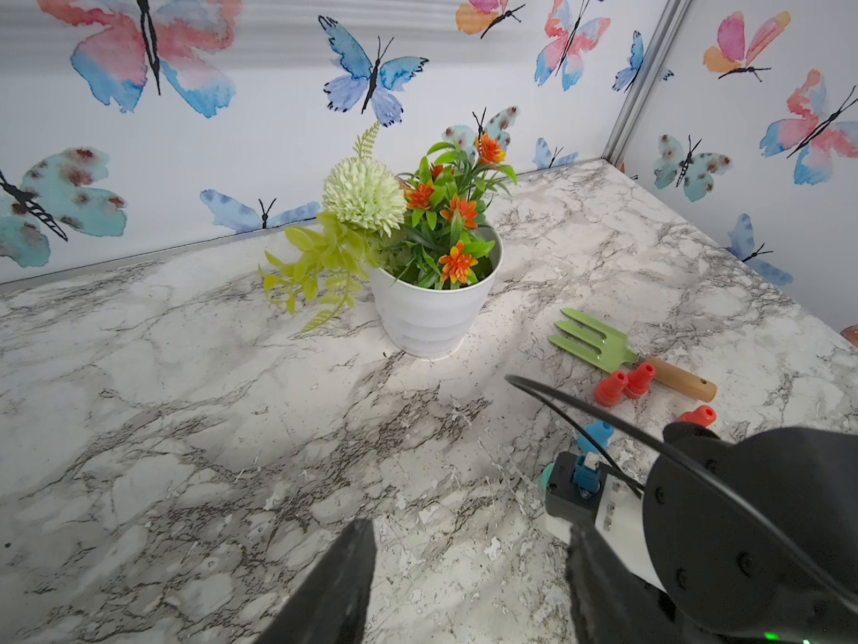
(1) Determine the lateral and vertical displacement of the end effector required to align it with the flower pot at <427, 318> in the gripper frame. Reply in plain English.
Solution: The in-plane displacement from the gripper axis to the flower pot at <427, 318> amounts to 35 millimetres left and 50 millimetres down.
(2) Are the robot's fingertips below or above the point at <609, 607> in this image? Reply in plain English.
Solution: In the image, the robot's fingertips are above the point at <609, 607>.
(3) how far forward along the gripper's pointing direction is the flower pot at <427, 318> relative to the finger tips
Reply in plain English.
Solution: To be level with the flower pot at <427, 318>, the gripper must still advance 229 millimetres.
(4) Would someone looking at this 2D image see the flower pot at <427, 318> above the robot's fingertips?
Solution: Yes.
